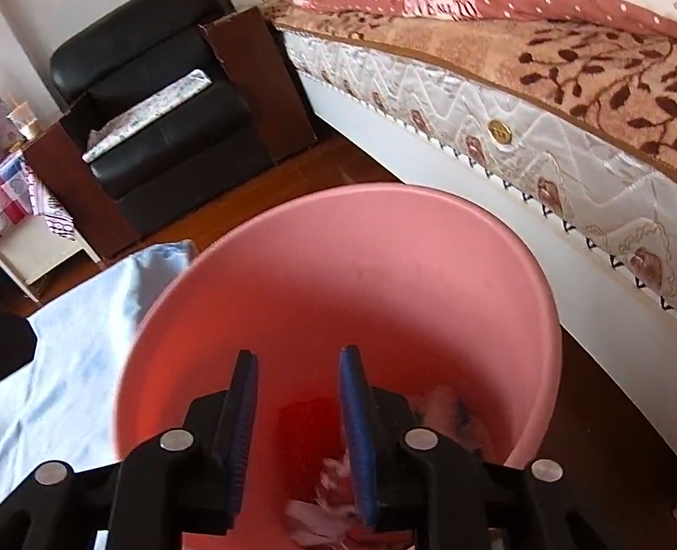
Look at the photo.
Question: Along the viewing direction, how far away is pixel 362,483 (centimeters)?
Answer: 7.6

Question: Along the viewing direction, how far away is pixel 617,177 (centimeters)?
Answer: 33.8

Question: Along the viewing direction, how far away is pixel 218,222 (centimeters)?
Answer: 131.1

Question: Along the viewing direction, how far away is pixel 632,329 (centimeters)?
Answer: 41.4

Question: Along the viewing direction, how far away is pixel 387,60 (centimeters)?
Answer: 67.6

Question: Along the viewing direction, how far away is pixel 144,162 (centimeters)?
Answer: 120.4

